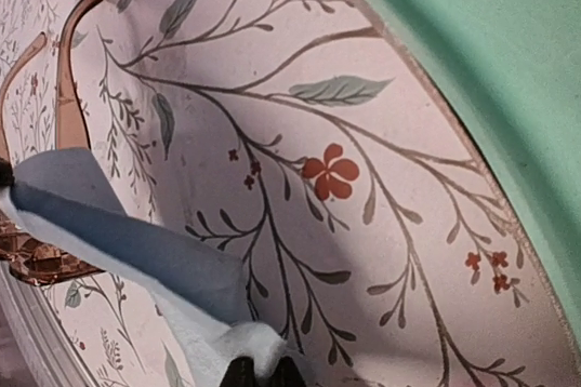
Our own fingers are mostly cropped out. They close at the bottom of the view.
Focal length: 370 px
**Is the light blue cloth at (202, 289) right of the gripper or left of it? Reply in plain English.**
The side of the gripper that the light blue cloth at (202, 289) is on is the left.

**To aim at the light blue cloth at (202, 289), must I shift up or down in what my camera sees? Reply in plain English.**
As shown by the wrist cam, the gripper reaches the light blue cloth at (202, 289) in aim by moving up.

